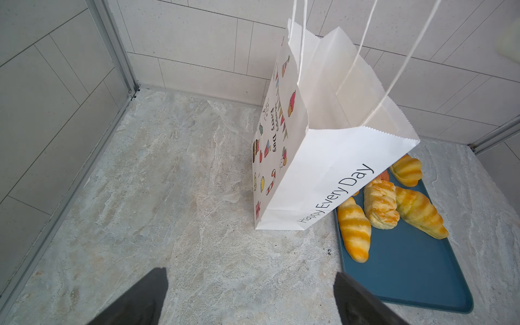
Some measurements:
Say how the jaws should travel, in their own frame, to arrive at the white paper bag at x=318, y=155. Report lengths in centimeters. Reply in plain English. The move is 7.0 cm right, 1.9 cm up and 11.0 cm forward.
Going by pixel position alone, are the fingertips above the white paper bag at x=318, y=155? No.
